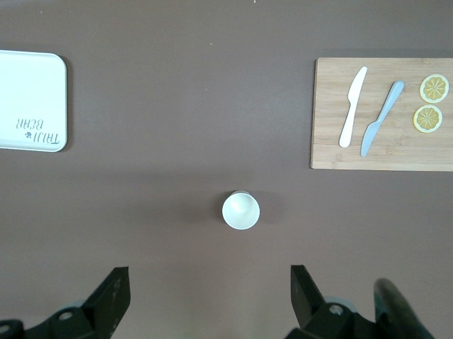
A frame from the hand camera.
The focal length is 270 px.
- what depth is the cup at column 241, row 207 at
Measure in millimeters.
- Approx. 612 mm.
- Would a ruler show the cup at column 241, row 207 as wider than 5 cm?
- Yes.
